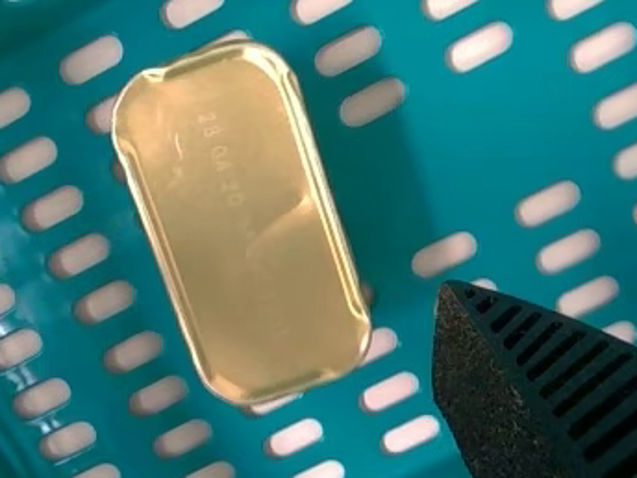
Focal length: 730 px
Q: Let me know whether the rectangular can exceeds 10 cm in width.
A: no
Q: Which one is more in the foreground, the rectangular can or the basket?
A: rectangular can
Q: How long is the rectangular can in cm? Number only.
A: 8.9
